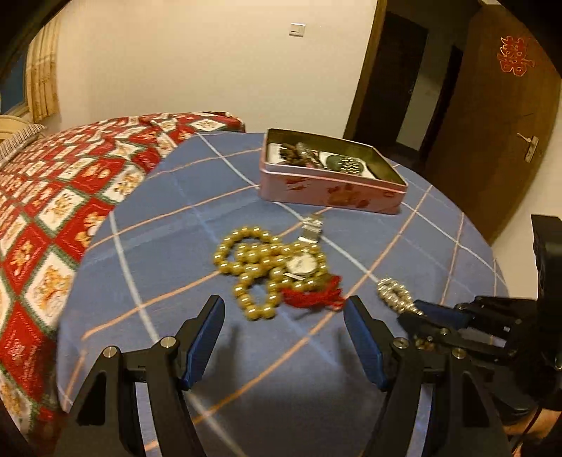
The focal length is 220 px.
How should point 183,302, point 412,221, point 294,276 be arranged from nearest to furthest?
point 183,302, point 294,276, point 412,221

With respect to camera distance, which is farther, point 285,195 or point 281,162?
point 281,162

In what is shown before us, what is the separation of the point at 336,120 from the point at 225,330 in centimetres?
146.7

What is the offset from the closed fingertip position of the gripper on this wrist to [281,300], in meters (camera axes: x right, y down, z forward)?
(-0.001, 0.011, 0.035)

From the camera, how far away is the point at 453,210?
12.64 inches

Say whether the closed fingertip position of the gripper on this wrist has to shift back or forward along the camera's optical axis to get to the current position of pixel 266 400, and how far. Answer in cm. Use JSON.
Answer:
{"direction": "back", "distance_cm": 2.2}

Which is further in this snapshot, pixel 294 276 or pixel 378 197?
pixel 378 197

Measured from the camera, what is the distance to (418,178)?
1.276 ft

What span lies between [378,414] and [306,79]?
1.499 m

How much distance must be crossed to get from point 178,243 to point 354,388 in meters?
0.191

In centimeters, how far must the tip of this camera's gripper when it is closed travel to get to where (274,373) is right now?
5.2

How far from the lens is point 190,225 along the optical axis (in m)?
0.204

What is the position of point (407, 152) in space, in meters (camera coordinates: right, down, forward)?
(1.919, -1.384, 2.718)

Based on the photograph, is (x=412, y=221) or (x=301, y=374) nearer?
(x=301, y=374)

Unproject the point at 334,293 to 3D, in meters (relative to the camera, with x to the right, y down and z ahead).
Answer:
(0.041, 0.041, 0.165)

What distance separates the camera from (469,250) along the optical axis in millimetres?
251

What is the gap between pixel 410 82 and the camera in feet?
6.403

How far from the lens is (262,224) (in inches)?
8.90

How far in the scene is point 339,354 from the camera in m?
0.140

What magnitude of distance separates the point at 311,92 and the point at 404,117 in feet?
7.020

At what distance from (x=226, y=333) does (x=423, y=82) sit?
11.425ft

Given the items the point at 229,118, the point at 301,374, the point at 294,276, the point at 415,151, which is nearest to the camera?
the point at 301,374

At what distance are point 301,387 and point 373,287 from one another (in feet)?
0.373

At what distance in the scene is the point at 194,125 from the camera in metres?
0.435

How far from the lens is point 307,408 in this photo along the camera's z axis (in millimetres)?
108

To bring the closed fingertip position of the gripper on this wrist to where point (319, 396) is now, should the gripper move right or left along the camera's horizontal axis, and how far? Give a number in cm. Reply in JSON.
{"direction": "right", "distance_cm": 2.4}

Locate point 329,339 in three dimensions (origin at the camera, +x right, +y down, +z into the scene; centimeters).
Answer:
(3.5, 7.3, 14.9)
